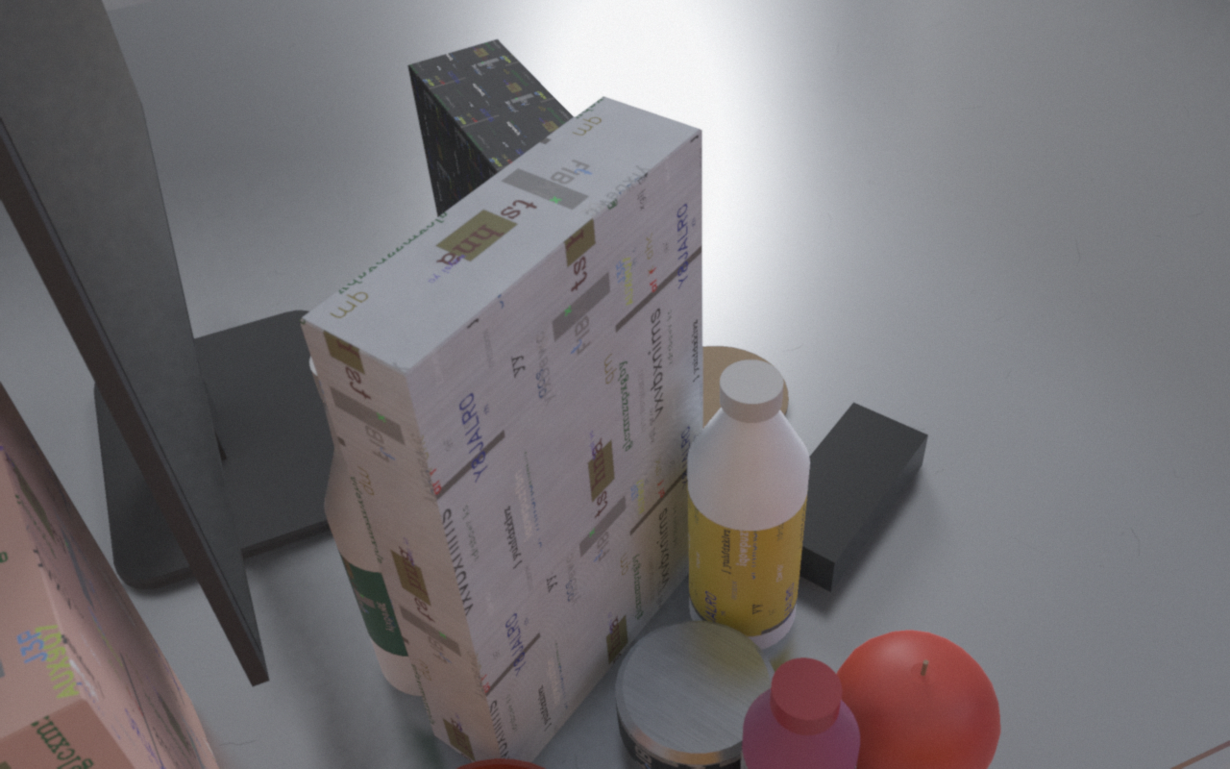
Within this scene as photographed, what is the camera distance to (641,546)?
2.010 ft

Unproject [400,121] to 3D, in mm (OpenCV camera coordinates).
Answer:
(-203, -248, 1080)

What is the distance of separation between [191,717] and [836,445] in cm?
40.3

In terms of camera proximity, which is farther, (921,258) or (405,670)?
(921,258)

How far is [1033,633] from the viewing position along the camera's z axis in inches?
25.46

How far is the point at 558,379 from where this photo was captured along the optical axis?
0.472 metres

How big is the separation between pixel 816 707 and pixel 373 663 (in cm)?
28.5

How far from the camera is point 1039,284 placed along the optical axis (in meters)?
0.863

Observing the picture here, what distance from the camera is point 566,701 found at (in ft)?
2.008

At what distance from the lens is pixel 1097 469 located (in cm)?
73.0

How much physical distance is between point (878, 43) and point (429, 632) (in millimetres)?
836

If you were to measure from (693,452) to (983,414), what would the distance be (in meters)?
0.283

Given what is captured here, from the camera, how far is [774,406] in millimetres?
538

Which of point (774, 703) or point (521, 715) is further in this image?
point (521, 715)

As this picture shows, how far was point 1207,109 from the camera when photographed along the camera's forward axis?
1.022m

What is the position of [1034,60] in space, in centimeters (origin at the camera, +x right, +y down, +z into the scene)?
(40.3, -31.2, 109.9)
